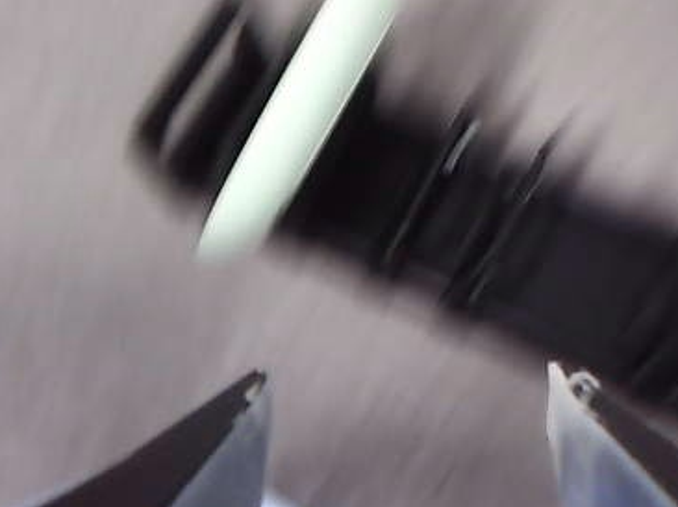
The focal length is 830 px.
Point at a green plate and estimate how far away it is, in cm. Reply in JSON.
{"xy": [308, 74], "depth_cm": 36.0}
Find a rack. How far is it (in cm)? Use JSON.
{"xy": [614, 271], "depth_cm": 50.4}
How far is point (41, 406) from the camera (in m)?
0.50
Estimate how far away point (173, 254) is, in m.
0.53
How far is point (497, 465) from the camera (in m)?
0.47
